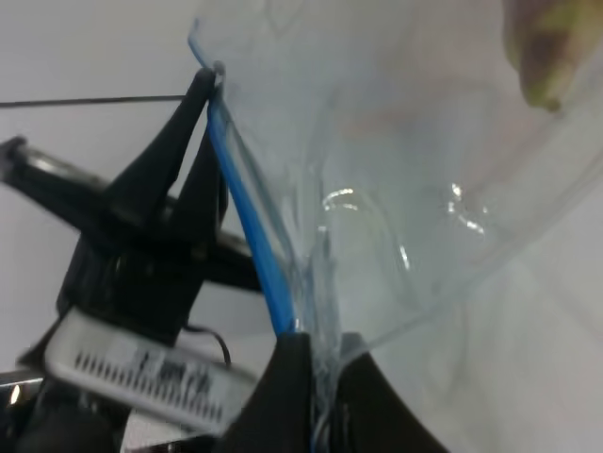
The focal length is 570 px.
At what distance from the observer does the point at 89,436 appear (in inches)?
4.04
